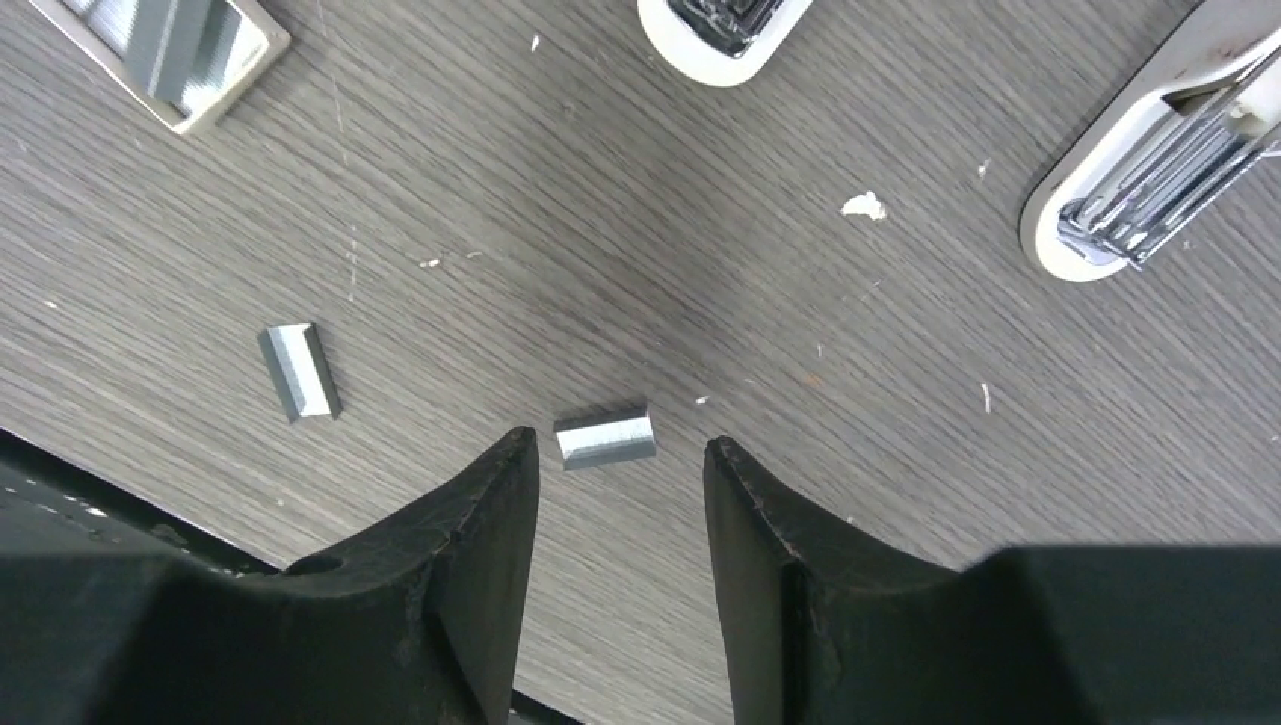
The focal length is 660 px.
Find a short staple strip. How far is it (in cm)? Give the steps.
Pixel: (606, 435)
Opposite edges: (563, 448), (651, 429)
Size in pixels = sqrt((651 - 563)**2 + (448 - 429)**2) = 90 px
Actual size ~ 2.5 cm
Distance from the camera = focal length * actual size / size in pixels = 660 * 2.5 / 90 = 18.3 cm
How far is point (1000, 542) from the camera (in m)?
0.197
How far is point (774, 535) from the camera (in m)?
0.086
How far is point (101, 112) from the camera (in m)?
0.145
